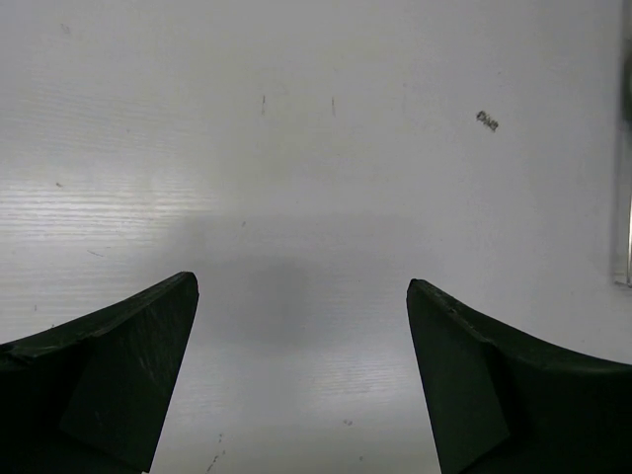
**Where is the small dark scrap at (484, 118) left-right relative to the gripper fingers, and how far?**
right 18.1 cm

**What's the approach distance from the fingertips to the small dark scrap at (484, 118)?**
about 27.7 cm

